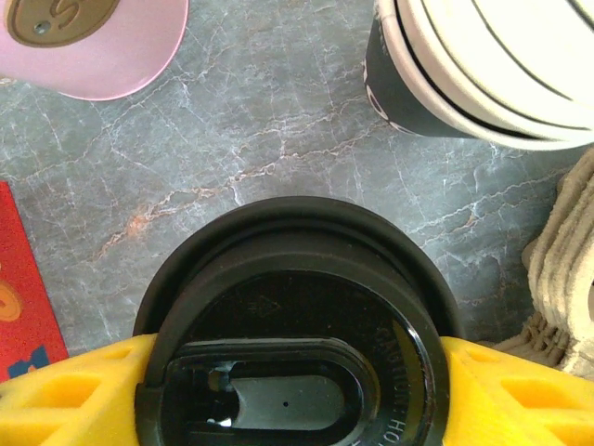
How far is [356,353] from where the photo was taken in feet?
0.259

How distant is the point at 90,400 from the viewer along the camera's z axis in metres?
0.062

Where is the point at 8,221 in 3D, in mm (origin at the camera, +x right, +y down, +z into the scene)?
(-170, 1, 209)

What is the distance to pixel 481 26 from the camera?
6.1cm

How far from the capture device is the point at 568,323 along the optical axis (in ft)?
0.492

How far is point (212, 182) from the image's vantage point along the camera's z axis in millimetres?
208

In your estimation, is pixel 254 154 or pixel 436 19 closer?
pixel 436 19

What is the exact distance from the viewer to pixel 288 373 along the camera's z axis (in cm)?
8.0

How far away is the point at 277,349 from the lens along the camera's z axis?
0.252 ft

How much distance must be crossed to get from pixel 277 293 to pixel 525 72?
6.3cm

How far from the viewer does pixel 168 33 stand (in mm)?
182

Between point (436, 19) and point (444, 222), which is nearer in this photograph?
point (436, 19)

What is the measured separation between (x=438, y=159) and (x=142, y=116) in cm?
16.9

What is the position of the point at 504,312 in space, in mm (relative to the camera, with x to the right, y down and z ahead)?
(124, 56, 219)

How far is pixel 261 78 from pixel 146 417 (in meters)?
0.172

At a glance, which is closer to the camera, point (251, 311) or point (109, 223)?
point (251, 311)

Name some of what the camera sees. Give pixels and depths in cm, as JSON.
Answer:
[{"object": "takeout coffee", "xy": [278, 297], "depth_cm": 7.9}]

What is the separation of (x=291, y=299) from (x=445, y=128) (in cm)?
8.7
